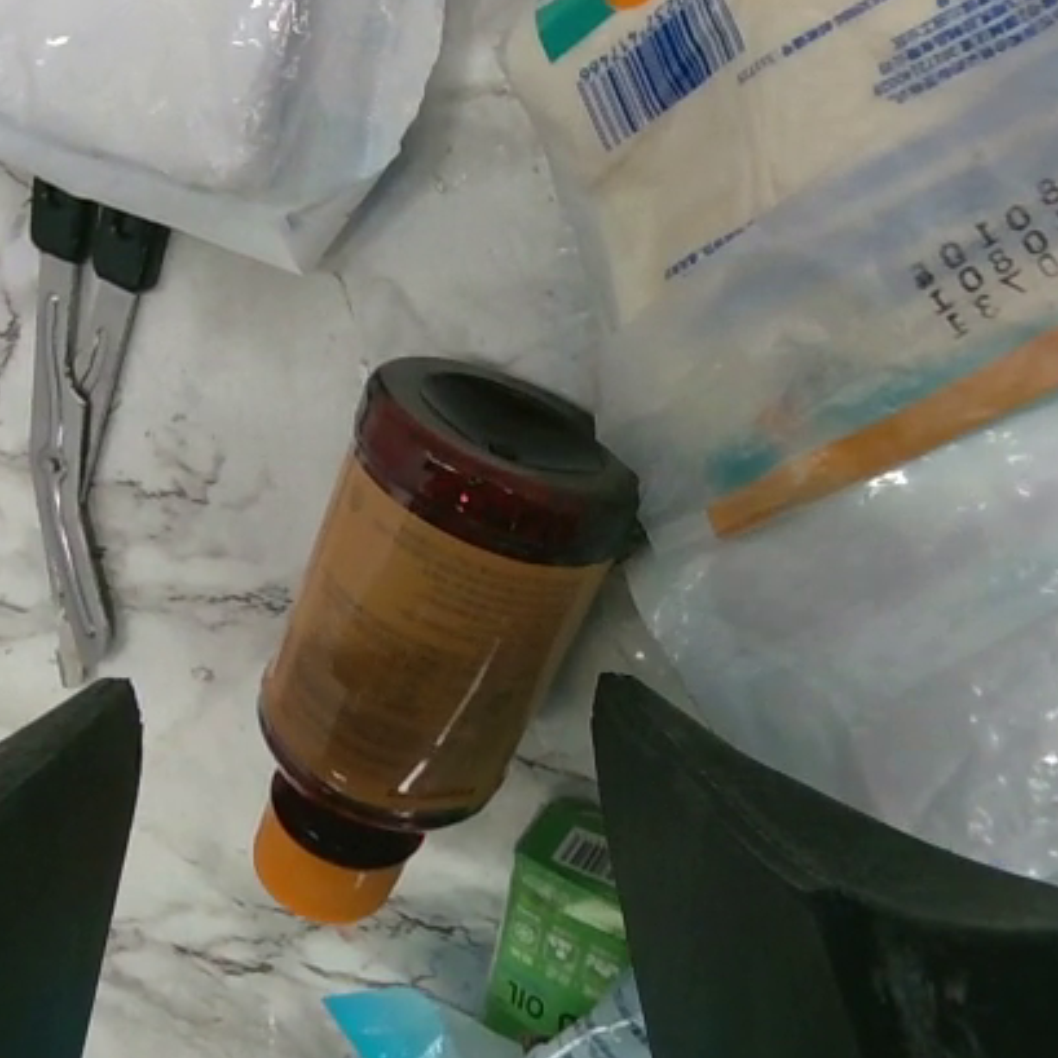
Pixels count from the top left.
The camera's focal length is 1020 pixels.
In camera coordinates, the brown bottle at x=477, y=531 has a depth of 136 millimeters.
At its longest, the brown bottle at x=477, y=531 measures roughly 102 millimeters.
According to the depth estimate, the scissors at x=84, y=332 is 204 millimeters from the camera.
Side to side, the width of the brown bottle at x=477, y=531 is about 41 millimeters.
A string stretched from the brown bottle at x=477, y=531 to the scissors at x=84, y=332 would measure 110 millimeters.
